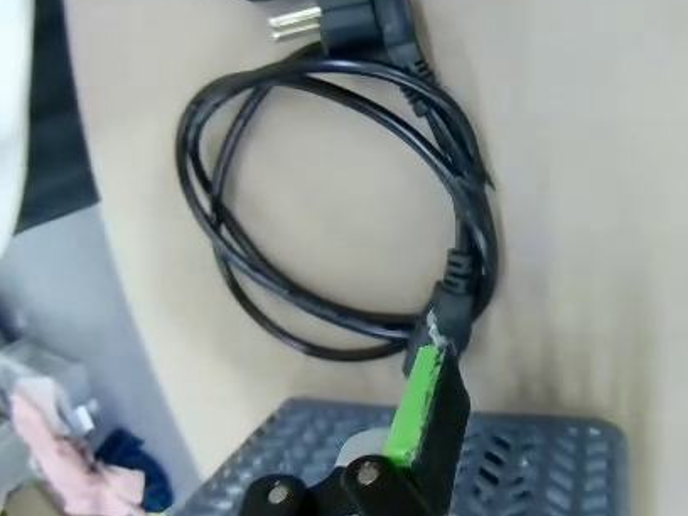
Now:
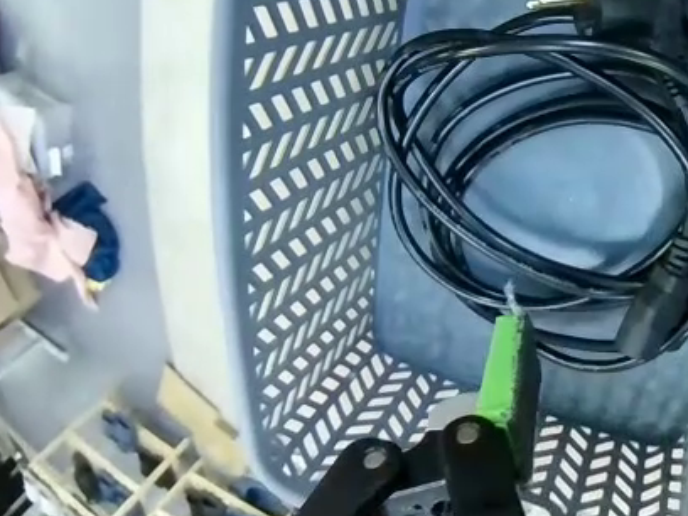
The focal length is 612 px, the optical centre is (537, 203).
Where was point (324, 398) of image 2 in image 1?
out of view
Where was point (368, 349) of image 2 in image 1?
out of view
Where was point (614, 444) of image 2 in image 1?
out of view
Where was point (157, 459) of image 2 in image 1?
out of view
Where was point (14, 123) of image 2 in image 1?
[36, 394]
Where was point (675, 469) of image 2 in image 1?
out of view
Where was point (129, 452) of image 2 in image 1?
out of view
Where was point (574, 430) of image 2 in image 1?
out of view
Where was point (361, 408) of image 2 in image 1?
out of view
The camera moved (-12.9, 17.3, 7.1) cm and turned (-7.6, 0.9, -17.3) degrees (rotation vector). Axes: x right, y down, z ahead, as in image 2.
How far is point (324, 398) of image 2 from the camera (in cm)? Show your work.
Match in image 1: out of view, so can't triangulate
Depth: about 32.3 cm
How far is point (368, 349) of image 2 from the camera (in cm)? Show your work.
Match in image 1: out of view, so can't triangulate
Depth: about 36.4 cm
